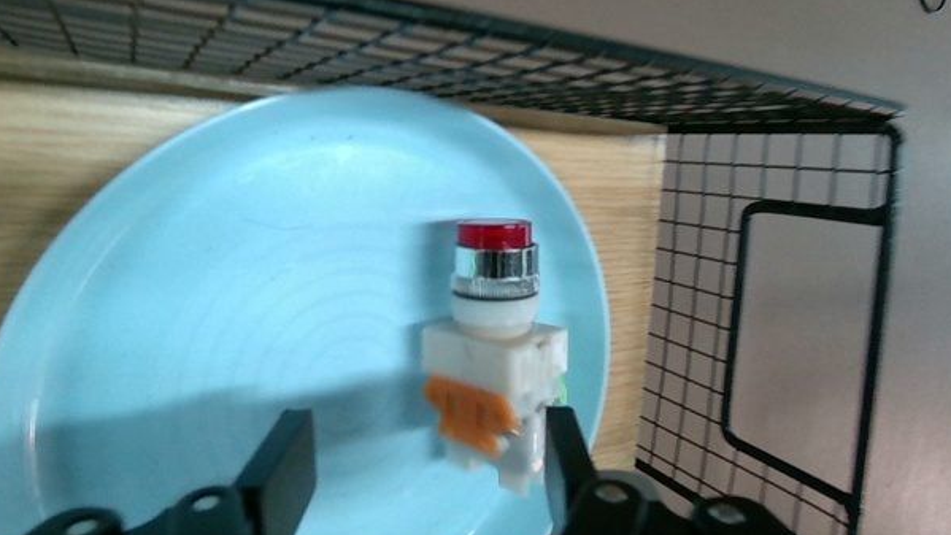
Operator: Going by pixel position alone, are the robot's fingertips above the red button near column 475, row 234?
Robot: No.
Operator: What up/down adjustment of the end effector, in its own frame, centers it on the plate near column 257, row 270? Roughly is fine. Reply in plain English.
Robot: The gripper's vertical error to the plate near column 257, row 270, expressed in its own frame, is 0.04 m up.
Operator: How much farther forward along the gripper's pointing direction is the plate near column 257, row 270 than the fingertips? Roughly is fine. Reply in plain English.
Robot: Counting only the direction the gripper points, the plate near column 257, row 270 is ahead of the jaw tips by 0.02 m.
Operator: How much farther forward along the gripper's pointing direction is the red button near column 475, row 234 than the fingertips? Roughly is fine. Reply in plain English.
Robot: Counting only the direction the gripper points, the red button near column 475, row 234 is ahead of the jaw tips by 0.04 m.
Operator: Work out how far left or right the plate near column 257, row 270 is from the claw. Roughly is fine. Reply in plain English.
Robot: For the fingers to line up with the plate near column 257, row 270, the hand should shift 0.05 m left.
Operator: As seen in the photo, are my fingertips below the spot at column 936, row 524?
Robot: No.
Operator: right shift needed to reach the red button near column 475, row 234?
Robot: Yes.
